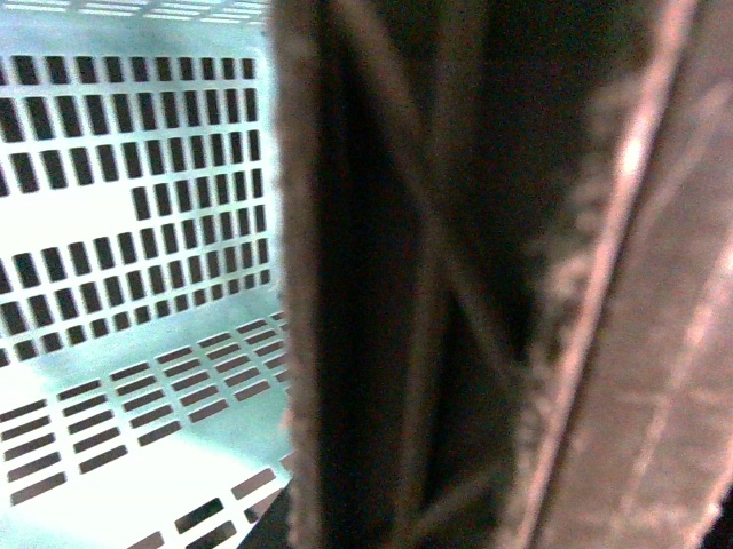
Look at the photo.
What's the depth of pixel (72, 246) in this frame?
about 9.9 in
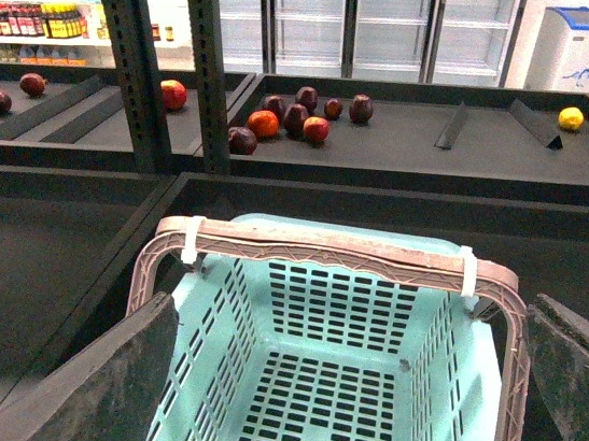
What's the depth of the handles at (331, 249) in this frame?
about 11.8 in
